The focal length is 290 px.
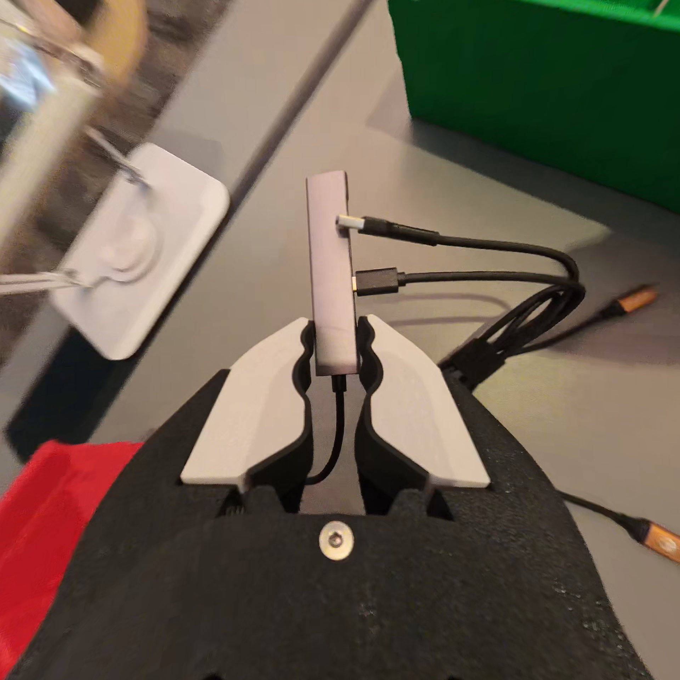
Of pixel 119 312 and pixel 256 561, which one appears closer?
pixel 256 561

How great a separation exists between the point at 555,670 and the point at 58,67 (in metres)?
0.301

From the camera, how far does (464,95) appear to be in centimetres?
20.5

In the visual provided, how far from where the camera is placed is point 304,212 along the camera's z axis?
274 mm

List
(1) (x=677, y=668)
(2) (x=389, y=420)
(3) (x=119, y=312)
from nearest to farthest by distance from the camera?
(2) (x=389, y=420) → (1) (x=677, y=668) → (3) (x=119, y=312)

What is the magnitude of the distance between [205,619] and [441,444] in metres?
0.055

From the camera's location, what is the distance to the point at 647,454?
179mm

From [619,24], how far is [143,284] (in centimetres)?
39.4

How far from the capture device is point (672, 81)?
0.132 metres

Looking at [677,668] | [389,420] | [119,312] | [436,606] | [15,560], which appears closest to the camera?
[436,606]

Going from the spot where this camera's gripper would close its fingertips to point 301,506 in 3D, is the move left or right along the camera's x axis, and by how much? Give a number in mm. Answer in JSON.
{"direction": "left", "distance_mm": 31}

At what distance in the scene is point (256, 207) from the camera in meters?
0.290

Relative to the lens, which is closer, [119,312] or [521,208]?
[521,208]

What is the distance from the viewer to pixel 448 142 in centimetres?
24.5

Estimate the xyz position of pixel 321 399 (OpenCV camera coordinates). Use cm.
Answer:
(-1.6, 5.1, 24.3)

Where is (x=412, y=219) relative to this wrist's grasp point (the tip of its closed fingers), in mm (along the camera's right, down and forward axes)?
(63, -95, 100)

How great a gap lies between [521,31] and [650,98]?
0.239ft

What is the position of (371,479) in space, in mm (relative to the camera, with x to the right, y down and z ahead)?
(8, 37, 75)

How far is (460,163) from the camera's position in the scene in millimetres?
239

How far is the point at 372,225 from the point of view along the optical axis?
0.138m

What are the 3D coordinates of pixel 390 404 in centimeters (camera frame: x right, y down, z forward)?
(1.4, 1.8, 8.2)

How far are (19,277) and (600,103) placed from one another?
0.449 m

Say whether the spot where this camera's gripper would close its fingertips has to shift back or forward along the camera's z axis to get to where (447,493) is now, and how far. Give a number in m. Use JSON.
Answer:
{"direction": "back", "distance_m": 0.083}

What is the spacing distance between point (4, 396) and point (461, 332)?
533 mm

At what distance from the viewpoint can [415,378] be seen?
3.60 inches

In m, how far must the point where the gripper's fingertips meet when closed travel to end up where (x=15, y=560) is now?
0.310

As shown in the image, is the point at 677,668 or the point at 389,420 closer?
the point at 389,420
